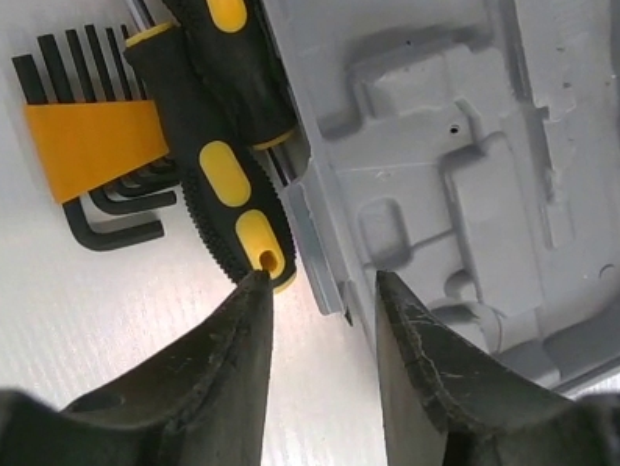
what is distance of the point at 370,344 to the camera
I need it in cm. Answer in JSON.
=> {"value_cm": 22.0}
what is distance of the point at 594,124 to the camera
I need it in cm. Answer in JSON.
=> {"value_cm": 20.4}
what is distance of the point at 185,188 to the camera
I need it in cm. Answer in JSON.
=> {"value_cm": 17.8}
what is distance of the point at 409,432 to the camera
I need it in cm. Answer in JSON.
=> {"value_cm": 8.4}
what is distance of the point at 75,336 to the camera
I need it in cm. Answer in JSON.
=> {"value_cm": 19.9}
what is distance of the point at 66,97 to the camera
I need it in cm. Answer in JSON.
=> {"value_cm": 17.3}
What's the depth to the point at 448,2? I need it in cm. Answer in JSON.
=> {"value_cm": 19.0}
